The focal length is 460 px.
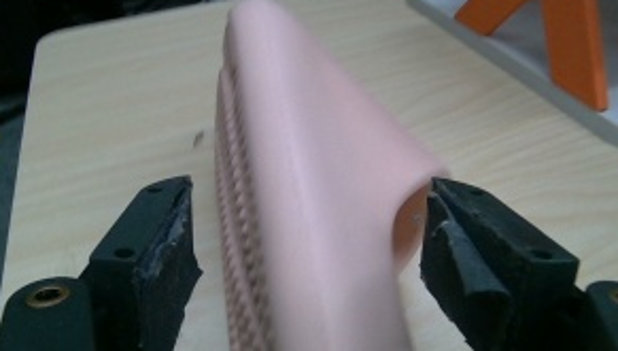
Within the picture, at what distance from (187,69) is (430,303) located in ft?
0.84

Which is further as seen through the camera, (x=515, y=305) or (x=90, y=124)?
(x=90, y=124)

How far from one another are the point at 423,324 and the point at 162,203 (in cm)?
14.1

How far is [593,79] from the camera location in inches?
10.93

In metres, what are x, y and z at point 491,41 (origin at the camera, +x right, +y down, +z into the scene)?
(0.133, -0.098, 0.352)

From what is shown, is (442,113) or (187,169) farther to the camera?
(442,113)

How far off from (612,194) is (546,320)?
0.21 m

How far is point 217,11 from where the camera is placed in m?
0.44

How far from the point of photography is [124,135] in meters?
0.29

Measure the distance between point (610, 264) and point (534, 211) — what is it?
40mm

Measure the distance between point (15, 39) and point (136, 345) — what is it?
66.44 inches

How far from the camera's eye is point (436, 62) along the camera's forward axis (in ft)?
1.17

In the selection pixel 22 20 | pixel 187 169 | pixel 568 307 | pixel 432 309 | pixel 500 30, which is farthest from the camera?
pixel 22 20

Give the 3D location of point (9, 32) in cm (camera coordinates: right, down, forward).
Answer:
(-94.8, -45.1, 139.1)

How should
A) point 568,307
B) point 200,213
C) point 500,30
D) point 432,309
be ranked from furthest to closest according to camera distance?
point 500,30 > point 200,213 > point 432,309 > point 568,307

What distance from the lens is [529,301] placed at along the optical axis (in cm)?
7.3

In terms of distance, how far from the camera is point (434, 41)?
1.250ft

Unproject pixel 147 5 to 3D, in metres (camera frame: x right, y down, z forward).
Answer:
(-0.760, -0.797, 2.128)

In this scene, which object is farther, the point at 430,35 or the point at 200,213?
the point at 430,35

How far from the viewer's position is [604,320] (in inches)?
2.49

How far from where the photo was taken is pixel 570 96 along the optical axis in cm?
29.7

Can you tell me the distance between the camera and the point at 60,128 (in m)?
0.30

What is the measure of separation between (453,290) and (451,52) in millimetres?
315
